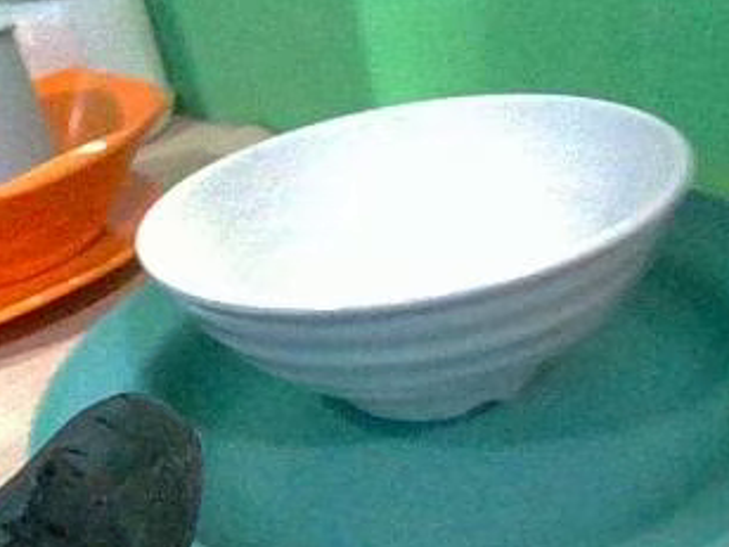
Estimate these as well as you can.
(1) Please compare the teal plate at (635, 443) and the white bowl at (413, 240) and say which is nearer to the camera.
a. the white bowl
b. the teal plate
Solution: b. the teal plate
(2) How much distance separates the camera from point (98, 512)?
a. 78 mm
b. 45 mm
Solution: a. 78 mm
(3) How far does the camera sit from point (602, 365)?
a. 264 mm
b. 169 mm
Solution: a. 264 mm
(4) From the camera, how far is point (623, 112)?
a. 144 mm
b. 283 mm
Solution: b. 283 mm
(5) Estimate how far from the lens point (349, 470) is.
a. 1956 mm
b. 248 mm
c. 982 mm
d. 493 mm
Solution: b. 248 mm
